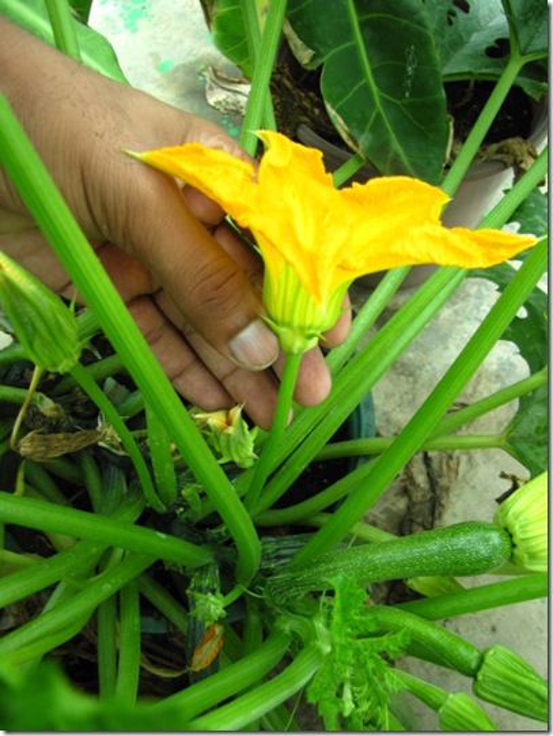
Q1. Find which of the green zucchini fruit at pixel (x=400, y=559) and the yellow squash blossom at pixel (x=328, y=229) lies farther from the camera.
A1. The more distant is the green zucchini fruit.

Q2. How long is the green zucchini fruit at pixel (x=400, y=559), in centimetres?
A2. 11.8 centimetres, roughly.

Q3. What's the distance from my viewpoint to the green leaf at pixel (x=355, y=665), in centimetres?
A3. 55.9 centimetres, roughly.

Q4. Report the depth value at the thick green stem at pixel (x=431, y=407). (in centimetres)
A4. It's 57.2 centimetres away.

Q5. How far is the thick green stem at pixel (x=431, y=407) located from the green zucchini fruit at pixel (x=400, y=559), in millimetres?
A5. I'd say 75 millimetres.

